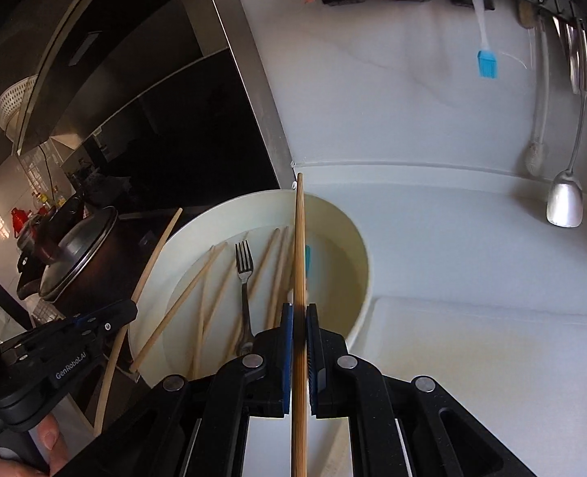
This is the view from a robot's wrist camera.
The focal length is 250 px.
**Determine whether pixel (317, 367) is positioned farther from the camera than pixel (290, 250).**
no

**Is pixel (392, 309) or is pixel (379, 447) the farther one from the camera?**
pixel (392, 309)

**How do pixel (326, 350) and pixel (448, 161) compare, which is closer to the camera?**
pixel (326, 350)

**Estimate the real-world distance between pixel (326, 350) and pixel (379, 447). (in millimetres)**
45 mm

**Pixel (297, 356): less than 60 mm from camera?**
no

